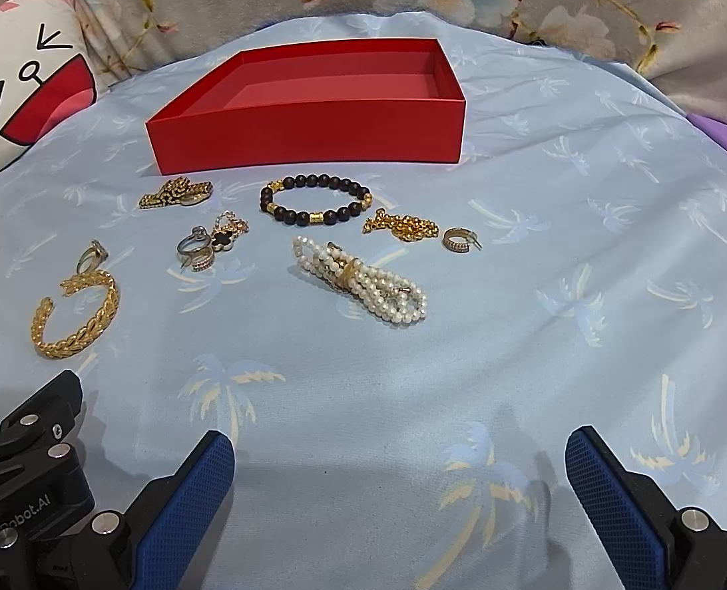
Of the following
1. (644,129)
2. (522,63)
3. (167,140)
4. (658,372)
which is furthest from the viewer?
(522,63)

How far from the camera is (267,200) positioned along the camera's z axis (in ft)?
0.813

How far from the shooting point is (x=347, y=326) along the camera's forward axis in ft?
0.574

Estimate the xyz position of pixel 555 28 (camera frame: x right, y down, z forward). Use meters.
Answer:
(0.280, -0.416, 0.485)

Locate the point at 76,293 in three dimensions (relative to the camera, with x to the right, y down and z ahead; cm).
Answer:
(-17.1, -0.4, 20.2)

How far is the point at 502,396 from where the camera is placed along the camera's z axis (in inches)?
5.71

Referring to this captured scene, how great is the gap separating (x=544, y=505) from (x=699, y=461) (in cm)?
7.3

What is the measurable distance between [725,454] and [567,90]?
0.430m

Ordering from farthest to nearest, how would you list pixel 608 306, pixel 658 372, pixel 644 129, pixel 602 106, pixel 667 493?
pixel 602 106, pixel 644 129, pixel 608 306, pixel 658 372, pixel 667 493

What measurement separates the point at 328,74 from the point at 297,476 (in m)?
0.467

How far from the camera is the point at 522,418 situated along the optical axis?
0.451ft

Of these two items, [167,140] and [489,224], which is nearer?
[489,224]

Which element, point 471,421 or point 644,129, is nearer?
point 471,421

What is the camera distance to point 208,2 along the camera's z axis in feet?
1.640

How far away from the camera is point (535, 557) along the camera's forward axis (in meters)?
0.099

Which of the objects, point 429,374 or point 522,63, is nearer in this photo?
point 429,374

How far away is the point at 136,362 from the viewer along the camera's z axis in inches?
6.44

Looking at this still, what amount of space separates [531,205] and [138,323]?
0.783 ft

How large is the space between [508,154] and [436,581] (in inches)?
11.43

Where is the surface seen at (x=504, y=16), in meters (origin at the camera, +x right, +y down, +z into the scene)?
(0.199, -0.427, 0.493)

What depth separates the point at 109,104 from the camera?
0.454 meters

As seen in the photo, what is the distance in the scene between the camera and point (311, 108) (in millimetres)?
262

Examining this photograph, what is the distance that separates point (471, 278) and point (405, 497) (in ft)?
0.369
